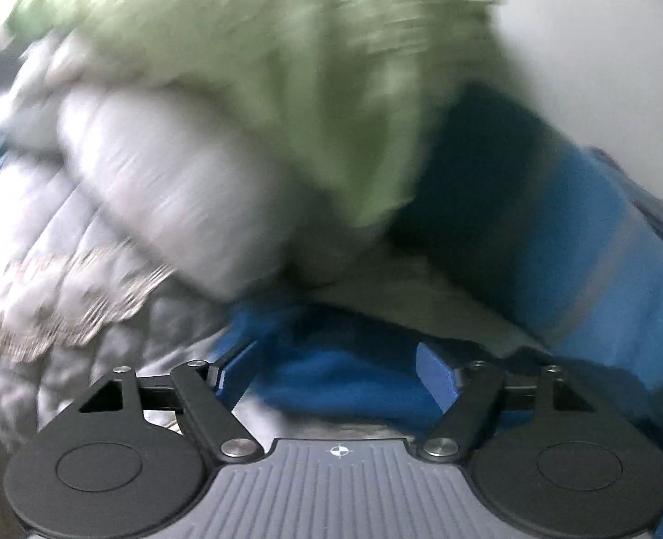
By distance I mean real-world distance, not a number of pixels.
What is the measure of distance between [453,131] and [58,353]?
1.814 feet

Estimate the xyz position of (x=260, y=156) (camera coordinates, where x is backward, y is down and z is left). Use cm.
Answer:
(-22.9, -8.0, 5.1)

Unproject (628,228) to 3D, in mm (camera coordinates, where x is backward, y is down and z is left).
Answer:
(-414, -71, -508)

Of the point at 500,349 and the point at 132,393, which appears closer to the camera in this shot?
the point at 132,393

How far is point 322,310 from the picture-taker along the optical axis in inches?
14.92

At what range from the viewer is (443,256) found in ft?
1.678

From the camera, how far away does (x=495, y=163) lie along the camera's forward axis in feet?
1.477

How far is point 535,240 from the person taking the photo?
45.6cm

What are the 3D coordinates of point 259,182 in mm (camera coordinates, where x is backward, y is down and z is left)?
(-237, -63, 52)

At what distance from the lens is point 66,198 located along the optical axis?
321 millimetres

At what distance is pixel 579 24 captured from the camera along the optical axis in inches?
20.46

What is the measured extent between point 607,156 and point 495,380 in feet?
2.753

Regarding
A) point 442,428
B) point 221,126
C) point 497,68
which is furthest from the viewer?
point 497,68

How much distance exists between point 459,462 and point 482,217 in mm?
474

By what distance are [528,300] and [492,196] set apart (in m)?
0.180

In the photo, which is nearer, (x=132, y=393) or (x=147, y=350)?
(x=132, y=393)

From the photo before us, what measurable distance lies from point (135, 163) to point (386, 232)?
380mm

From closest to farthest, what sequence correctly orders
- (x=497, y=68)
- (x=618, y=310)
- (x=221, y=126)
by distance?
(x=221, y=126) → (x=618, y=310) → (x=497, y=68)

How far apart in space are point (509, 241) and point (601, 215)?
18.3cm

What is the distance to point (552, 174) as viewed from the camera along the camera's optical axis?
434 mm

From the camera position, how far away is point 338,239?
37.8cm

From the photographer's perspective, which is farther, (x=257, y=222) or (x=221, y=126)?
(x=257, y=222)

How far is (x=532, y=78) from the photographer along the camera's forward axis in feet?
2.167
